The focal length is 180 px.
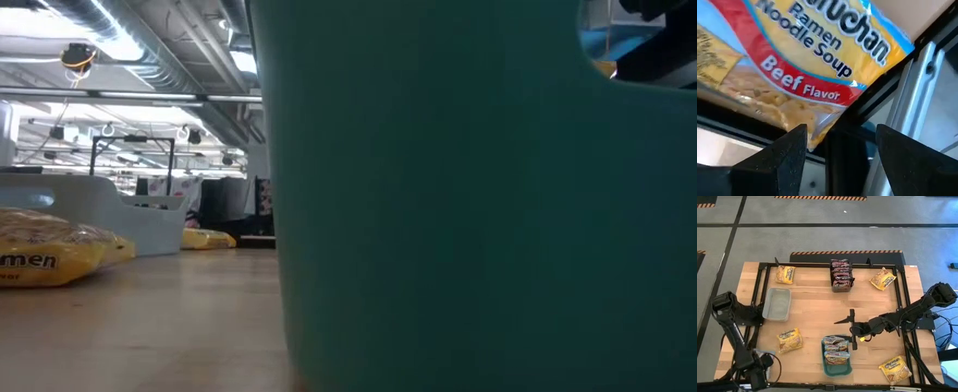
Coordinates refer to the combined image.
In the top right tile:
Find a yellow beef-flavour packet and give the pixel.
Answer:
[806, 60]

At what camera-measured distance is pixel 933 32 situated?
5.53 inches

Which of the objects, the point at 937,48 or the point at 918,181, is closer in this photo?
the point at 918,181

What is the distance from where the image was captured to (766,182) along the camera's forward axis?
0.051 meters

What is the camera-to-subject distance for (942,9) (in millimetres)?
130

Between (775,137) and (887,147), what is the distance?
157 millimetres

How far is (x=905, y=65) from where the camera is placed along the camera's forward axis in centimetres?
15.1

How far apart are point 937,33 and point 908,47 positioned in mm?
26

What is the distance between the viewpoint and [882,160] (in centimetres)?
9.6

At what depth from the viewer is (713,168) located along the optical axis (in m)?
0.036

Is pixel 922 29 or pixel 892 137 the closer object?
pixel 892 137

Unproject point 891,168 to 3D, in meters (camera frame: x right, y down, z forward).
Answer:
(0.031, 0.034, 0.086)

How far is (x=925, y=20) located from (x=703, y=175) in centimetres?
16.1

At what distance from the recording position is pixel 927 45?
0.144 m

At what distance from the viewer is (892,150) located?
8.4 centimetres

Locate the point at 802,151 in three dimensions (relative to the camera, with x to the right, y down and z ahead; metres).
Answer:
(-0.013, 0.028, 0.090)

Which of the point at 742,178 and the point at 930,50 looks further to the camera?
the point at 930,50

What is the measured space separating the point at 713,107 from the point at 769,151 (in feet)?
0.509
